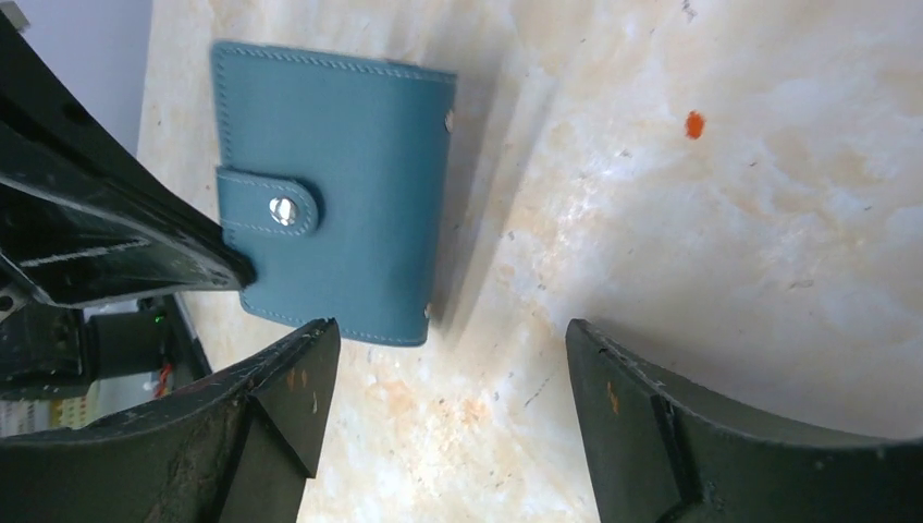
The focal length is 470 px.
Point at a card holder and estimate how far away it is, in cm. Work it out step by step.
Position in the image: (334, 130)
Edge pixels: (216, 182), (441, 208)
Span in the image = √((441 − 216)² + (208 − 182)²) = 226 px
Real span ≈ 8.0 cm
Distance = focal length × real span / span in the image = 470 × 8.0 / 226 = 16.6 cm
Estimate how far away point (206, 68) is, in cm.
39.6
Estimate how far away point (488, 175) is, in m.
0.18
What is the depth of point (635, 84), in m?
0.14
